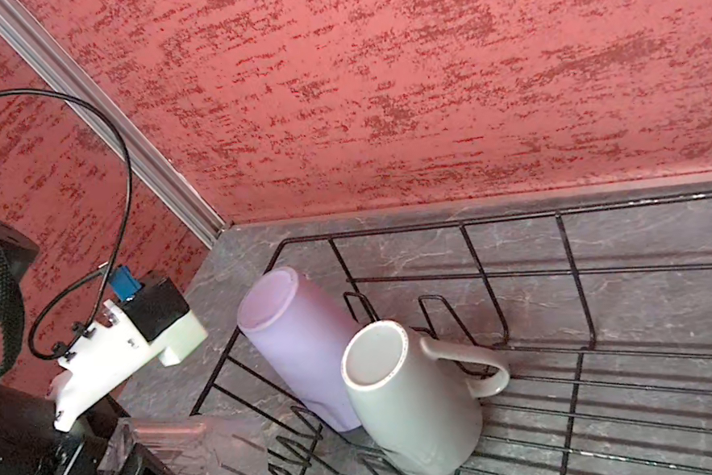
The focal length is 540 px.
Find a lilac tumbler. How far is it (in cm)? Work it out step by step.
Location: (293, 320)
Edge pixels: (281, 377), (349, 315)
Span in the image = √((349 − 281)² + (377 − 315)²) = 92 px
Real span ≈ 7.1 cm
Depth = focal length × real span ÷ span in the image = 540 × 7.1 ÷ 92 = 41.7 cm
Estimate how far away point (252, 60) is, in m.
0.61
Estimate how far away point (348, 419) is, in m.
0.46
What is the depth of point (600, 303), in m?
0.47
